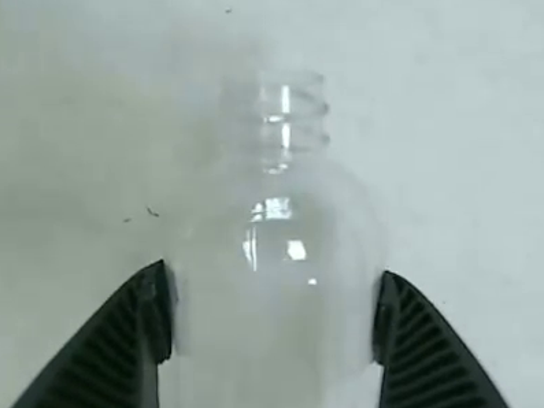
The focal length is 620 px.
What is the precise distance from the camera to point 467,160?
141 mm

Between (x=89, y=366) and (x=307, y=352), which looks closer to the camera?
(x=89, y=366)

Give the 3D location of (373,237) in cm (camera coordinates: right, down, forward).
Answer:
(2.4, 0.8, 14.6)

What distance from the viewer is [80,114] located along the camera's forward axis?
0.138m

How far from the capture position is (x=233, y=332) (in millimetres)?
146

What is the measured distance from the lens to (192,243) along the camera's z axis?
0.469 ft

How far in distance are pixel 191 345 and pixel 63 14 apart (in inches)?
3.11

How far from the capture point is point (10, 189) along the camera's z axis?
14.2cm

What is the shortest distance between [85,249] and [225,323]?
37 millimetres

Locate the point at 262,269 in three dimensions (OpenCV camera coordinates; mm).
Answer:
(-2, 15, 142)

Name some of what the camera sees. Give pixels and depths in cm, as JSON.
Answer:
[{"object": "uncapped bottle", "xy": [274, 201], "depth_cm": 14.0}]

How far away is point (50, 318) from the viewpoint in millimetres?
151

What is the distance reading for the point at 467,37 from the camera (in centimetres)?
13.4

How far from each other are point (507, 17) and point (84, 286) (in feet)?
0.373

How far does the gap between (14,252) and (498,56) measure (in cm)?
11.8

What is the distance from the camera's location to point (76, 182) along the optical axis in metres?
0.142

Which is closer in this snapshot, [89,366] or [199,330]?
[89,366]
